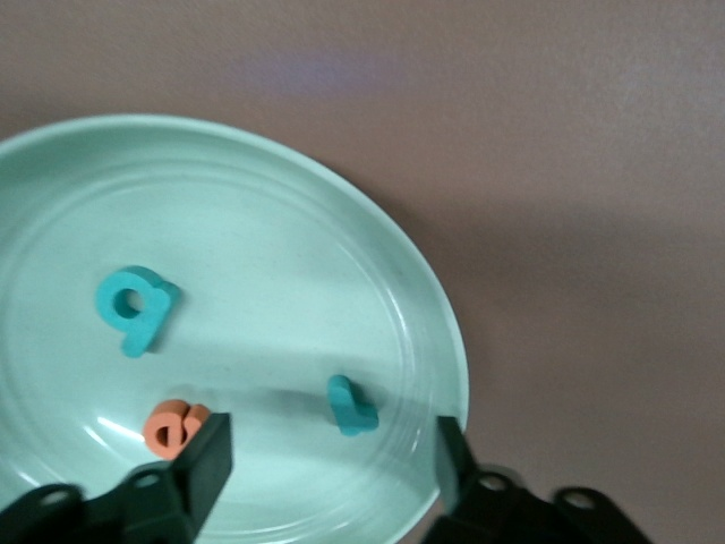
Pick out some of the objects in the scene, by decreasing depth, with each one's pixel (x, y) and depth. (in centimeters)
- light green plate: [333, 349], 17.1 cm
- teal letter toy: [141, 325], 15.9 cm

